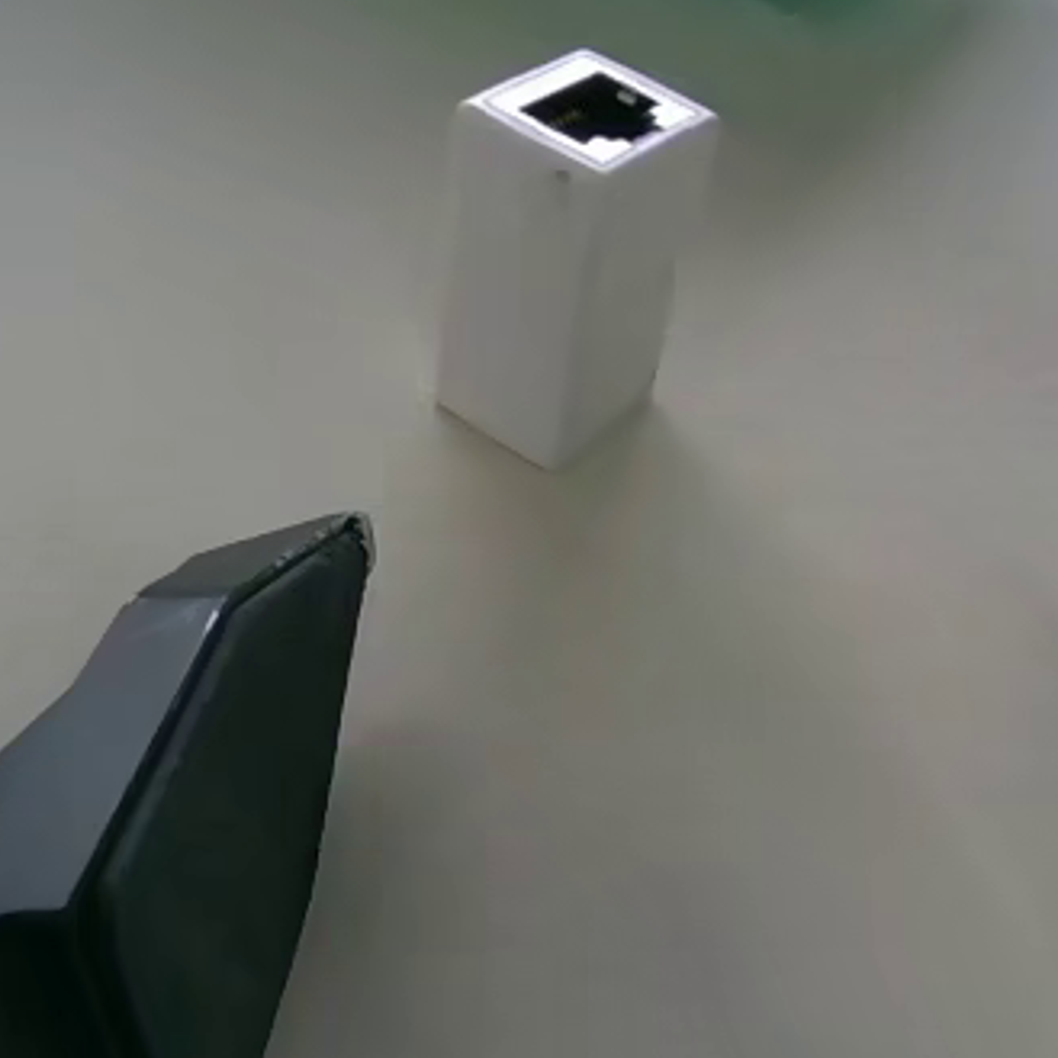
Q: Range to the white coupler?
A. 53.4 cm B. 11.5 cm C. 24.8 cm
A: B
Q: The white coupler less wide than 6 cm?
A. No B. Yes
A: B
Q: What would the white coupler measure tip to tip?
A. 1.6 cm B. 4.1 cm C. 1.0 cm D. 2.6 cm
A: B
